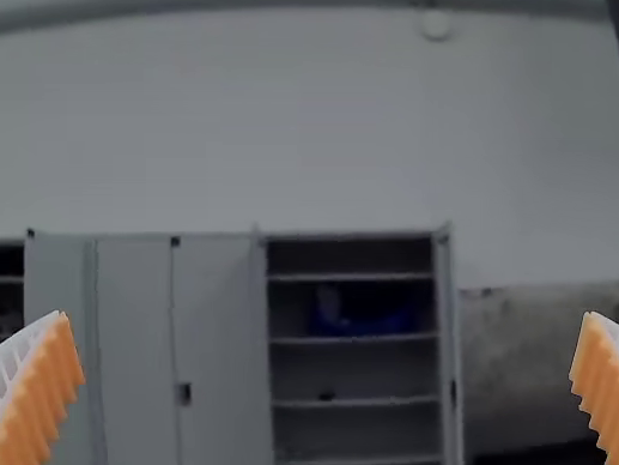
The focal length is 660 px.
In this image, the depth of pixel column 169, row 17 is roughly 3703 mm.
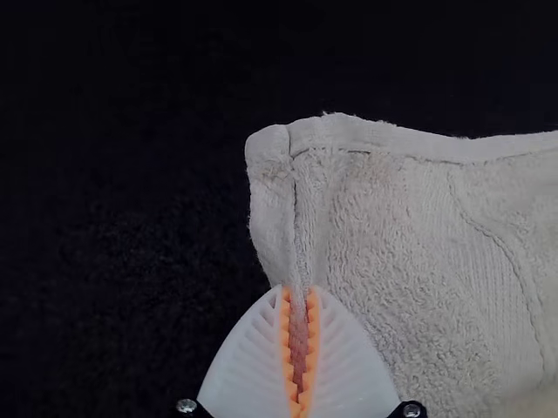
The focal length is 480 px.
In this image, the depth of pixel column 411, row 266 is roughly 163 mm.
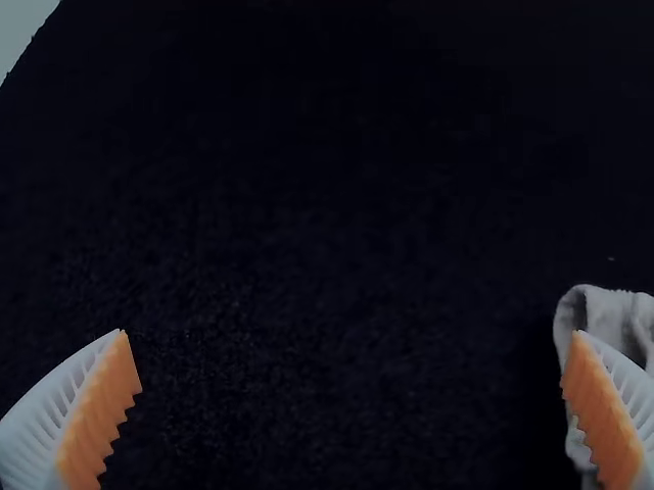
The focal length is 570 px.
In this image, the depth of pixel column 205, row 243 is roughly 207 mm.
